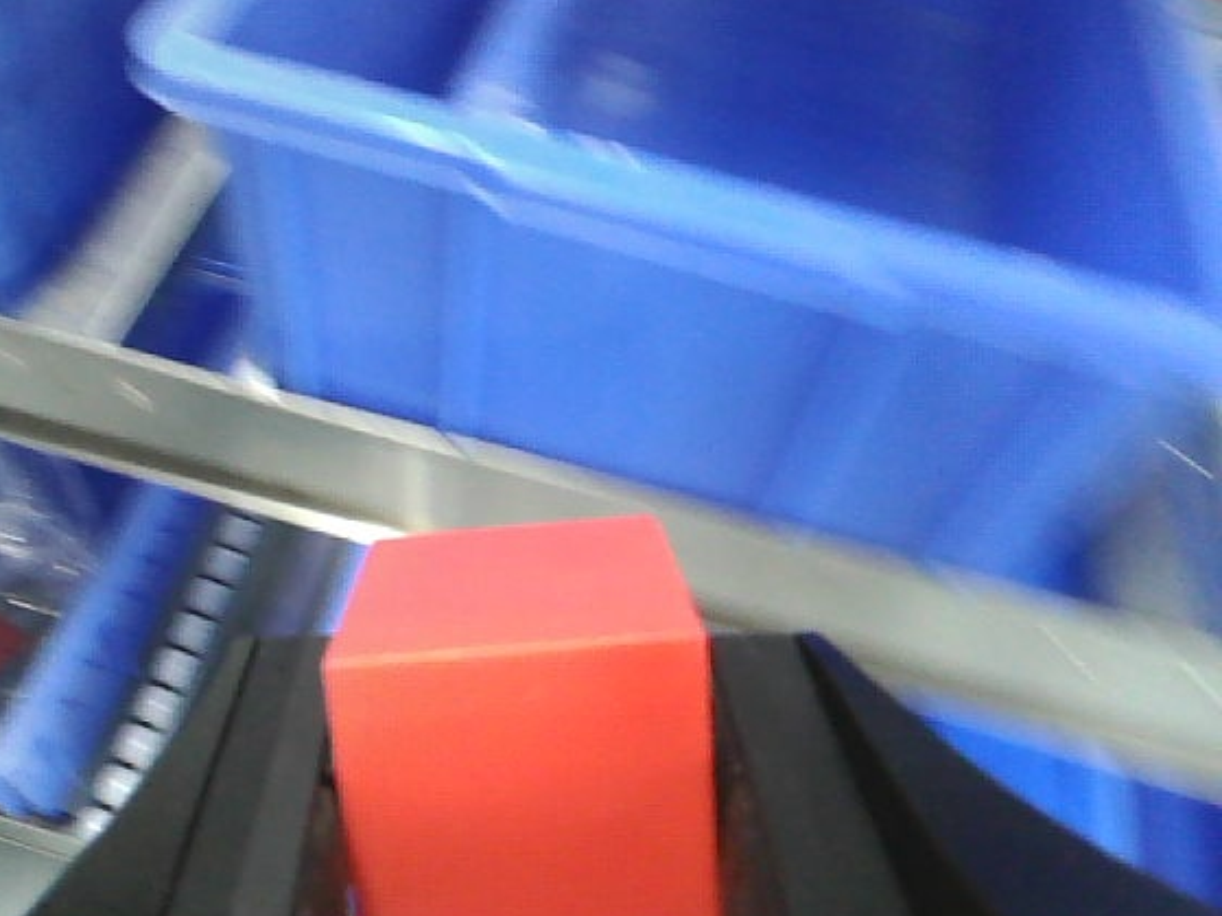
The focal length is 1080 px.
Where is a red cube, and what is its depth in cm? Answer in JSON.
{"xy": [519, 672], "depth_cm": 9.6}
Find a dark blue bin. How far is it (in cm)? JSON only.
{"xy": [812, 228], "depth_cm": 32.8}
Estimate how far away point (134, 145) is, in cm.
56.9
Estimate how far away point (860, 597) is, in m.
0.47
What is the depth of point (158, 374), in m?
0.47
